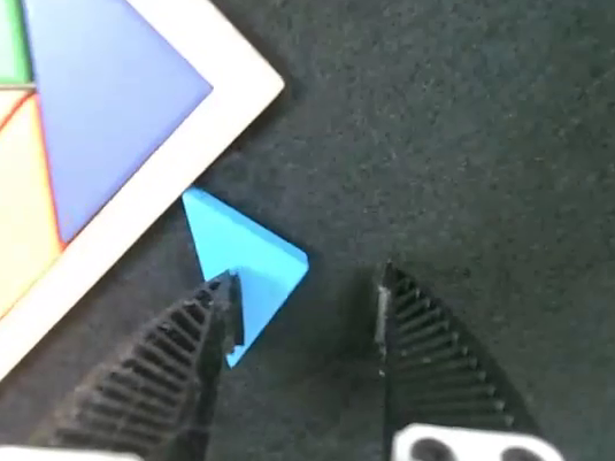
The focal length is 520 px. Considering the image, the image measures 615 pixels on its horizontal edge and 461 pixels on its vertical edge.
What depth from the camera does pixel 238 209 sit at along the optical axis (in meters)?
0.12

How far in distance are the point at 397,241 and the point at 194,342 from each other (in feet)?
0.19

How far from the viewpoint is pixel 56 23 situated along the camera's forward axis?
99 mm

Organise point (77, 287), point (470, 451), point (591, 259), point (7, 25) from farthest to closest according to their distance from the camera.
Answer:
point (591, 259) → point (77, 287) → point (7, 25) → point (470, 451)

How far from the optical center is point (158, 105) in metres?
0.10

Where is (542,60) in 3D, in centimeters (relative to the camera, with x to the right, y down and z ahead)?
(5.2, -3.8, 11.9)

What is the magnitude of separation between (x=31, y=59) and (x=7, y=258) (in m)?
0.04

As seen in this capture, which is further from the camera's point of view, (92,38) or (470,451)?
(92,38)

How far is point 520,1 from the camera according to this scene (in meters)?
0.11

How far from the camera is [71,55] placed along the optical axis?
0.10 meters

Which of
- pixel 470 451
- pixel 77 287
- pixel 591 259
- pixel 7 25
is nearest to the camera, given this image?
pixel 470 451

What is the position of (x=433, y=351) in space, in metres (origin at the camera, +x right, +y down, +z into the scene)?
(0.024, 0.023, 0.101)

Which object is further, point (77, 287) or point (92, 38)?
point (77, 287)

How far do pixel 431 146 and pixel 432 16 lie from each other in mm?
29

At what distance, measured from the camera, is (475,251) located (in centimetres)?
13.7

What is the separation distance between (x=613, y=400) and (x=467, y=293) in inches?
2.51

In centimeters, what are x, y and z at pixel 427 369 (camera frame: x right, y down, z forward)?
(2.2, 2.5, 9.7)

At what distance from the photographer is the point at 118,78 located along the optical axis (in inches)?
4.01

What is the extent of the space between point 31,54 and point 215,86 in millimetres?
37

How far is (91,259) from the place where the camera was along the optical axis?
11.7 centimetres

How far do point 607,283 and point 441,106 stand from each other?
70 millimetres

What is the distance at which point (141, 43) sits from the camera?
10.0 cm
